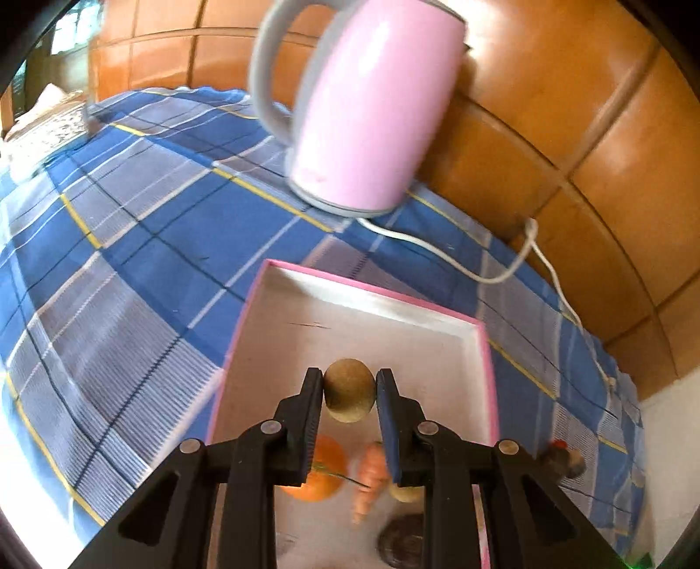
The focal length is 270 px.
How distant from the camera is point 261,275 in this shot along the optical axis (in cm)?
16.5

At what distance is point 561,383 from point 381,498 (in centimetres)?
30.1

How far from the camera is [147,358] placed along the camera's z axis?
141mm

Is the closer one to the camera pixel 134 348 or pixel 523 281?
pixel 134 348

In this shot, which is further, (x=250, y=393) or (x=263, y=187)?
(x=263, y=187)

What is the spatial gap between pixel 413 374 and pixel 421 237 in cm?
16.6

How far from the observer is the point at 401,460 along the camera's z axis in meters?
0.068

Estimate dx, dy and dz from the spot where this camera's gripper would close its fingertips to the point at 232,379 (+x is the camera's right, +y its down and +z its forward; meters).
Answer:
(-0.064, 0.007, 0.005)

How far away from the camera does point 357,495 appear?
131 millimetres

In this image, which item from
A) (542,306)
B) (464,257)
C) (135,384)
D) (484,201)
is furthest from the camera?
(484,201)

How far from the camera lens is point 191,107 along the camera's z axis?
328mm

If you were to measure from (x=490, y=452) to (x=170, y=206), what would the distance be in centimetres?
29.8

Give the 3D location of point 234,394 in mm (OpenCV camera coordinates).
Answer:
(-66, 52, 140)

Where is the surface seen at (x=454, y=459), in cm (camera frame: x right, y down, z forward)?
(2.9, 4.3, 6.1)

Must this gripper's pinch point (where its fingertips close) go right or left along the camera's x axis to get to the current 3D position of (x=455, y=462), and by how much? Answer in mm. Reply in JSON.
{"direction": "right", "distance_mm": 30}

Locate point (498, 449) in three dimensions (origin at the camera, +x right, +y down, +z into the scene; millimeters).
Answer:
(46, 44, 63)

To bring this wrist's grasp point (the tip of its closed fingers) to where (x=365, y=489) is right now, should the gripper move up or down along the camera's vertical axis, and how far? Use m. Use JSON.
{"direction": "down", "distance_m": 0.074}

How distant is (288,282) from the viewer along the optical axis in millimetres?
187

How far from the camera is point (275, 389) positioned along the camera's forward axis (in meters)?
0.159

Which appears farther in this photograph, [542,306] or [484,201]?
[484,201]

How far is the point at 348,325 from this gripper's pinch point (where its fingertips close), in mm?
72

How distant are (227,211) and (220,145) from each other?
143mm

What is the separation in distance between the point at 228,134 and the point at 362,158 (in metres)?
0.233

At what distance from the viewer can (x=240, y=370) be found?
0.148 meters

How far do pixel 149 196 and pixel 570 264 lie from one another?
61.1 centimetres

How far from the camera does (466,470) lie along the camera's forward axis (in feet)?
0.184

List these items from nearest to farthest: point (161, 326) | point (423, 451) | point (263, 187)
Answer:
1. point (423, 451)
2. point (161, 326)
3. point (263, 187)
